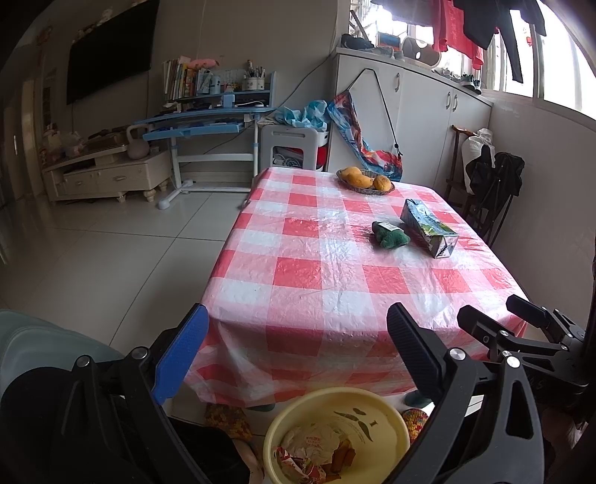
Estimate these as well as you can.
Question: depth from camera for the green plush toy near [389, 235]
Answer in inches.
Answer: 13in

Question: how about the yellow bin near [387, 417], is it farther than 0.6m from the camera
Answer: no

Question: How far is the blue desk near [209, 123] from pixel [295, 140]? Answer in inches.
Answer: 20in

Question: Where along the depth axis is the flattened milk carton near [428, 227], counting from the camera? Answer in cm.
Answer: 34cm

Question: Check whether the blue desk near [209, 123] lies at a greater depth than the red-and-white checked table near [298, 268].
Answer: yes

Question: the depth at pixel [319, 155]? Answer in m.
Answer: 1.30m

